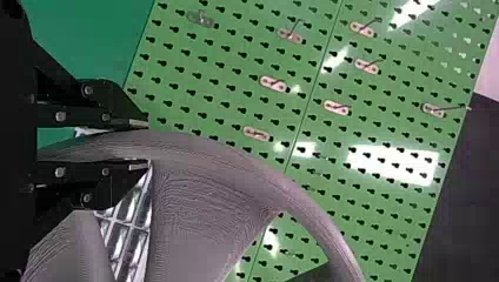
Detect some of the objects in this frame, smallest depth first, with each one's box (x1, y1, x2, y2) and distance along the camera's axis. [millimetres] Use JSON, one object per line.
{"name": "metal pegboard hook", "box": [186, 9, 215, 28], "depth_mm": 682}
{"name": "metal pegboard hook", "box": [244, 127, 271, 142], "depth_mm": 705}
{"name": "metal pegboard hook", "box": [260, 75, 288, 93], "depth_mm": 710}
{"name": "metal pegboard hook", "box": [278, 19, 304, 43], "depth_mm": 714}
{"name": "metal pegboard hook", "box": [324, 100, 352, 116], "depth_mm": 728}
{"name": "green pegboard", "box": [126, 0, 499, 282], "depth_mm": 729}
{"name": "metal pegboard hook", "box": [350, 18, 382, 38], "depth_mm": 739}
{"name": "metal pegboard hook", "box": [355, 59, 385, 74], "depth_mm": 741}
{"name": "metal pegboard hook", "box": [421, 103, 472, 119], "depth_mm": 760}

